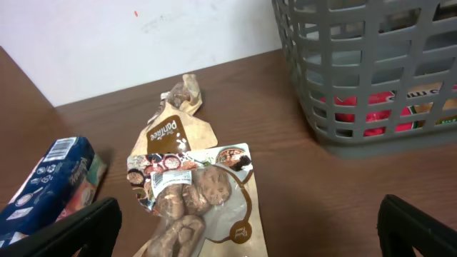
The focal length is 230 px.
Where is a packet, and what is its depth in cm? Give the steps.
Location: (198, 193)
Edges: (146, 209), (257, 199)
Size in pixels = √((257 − 146)² + (209 − 199)²) = 111 px
Real size ≈ 12.7 cm
Distance from the camera = focal length × real size / size in pixels = 230 × 12.7 / 111 = 26.3 cm
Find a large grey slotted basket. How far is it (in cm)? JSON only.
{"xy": [367, 47], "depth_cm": 17.2}
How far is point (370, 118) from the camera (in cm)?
23.7
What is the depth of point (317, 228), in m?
0.234
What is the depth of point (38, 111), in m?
0.651
